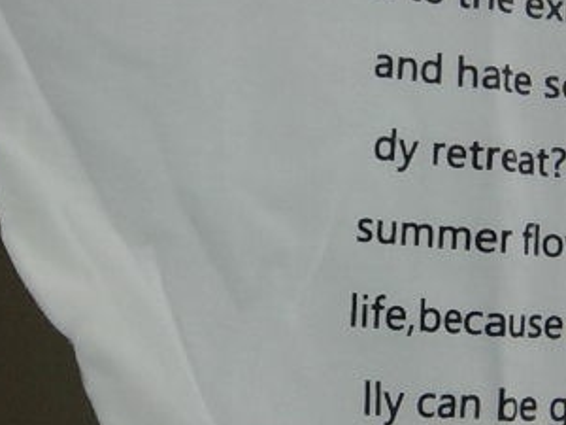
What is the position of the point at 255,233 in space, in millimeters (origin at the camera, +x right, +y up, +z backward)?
(-7, -5, -228)

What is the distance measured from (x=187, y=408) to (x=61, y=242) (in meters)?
0.051

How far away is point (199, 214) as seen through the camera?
0.733ft

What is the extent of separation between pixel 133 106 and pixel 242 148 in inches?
1.20

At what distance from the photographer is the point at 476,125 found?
25.1 cm

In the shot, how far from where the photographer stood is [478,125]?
252 mm

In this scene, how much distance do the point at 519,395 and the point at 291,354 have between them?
6.8 centimetres

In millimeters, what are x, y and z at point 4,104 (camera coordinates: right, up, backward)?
(-68, 26, -208)

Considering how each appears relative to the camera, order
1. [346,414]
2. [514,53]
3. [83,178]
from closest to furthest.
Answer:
[83,178], [346,414], [514,53]

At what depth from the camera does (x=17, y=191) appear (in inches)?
8.21

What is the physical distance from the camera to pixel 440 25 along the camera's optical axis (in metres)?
0.249

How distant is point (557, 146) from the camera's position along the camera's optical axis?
10.23 inches

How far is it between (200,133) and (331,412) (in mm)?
80

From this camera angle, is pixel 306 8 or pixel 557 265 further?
pixel 557 265

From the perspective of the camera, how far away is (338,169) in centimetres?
23.7

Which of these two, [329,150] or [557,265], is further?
[557,265]

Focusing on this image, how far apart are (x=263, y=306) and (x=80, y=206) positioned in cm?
5.4

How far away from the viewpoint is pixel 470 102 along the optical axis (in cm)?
25.1

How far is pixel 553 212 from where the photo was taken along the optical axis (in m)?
0.259

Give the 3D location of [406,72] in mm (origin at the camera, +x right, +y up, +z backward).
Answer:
(34, 38, -245)

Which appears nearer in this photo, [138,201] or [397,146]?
[138,201]

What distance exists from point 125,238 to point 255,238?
0.034 metres

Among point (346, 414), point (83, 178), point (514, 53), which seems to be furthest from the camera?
point (514, 53)
